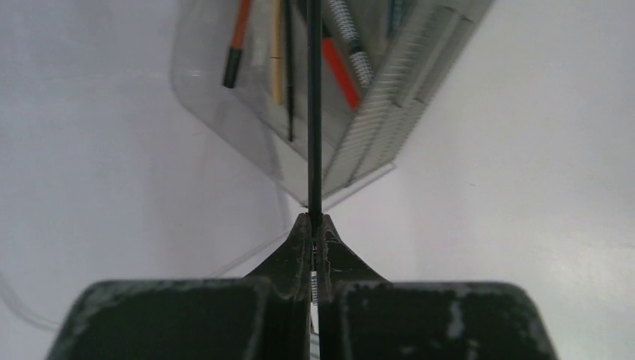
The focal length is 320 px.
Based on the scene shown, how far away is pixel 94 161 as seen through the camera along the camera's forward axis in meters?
0.344

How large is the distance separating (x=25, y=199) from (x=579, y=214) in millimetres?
503

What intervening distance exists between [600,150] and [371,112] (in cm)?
19.9

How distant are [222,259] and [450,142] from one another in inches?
13.69

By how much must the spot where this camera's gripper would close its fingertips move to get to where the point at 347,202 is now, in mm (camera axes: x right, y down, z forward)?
(38, 10, 273)

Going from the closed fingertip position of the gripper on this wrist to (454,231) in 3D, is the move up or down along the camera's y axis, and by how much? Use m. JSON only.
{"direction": "down", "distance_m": 0.037}

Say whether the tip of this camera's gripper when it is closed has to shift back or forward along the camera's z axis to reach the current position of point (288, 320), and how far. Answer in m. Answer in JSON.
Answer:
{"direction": "back", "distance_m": 0.101}

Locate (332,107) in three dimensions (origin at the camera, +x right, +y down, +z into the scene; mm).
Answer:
(10, -59, 258)

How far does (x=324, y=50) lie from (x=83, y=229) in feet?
1.007

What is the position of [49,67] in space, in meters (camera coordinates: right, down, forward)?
(-0.266, -0.112, 0.314)

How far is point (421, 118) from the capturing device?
335 mm

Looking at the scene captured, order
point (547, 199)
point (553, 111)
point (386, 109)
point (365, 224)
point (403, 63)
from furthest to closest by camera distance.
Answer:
point (365, 224), point (547, 199), point (553, 111), point (386, 109), point (403, 63)

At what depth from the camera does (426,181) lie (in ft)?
1.150

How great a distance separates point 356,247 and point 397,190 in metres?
0.108

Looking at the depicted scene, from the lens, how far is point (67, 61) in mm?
326

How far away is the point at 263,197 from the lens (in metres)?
0.535

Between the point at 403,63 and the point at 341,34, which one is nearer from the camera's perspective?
the point at 403,63

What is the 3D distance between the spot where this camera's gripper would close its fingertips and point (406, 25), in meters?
0.118

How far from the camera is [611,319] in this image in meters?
0.284

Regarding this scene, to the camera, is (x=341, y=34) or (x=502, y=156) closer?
(x=341, y=34)

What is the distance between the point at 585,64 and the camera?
0.814ft

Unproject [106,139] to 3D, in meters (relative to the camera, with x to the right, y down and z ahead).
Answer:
(-0.235, -0.046, 0.353)

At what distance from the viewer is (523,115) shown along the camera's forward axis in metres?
0.281

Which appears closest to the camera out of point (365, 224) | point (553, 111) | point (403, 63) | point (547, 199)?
point (403, 63)

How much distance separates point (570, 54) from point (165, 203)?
440 mm

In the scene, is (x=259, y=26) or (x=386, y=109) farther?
(x=259, y=26)

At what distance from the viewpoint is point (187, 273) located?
1.401 ft
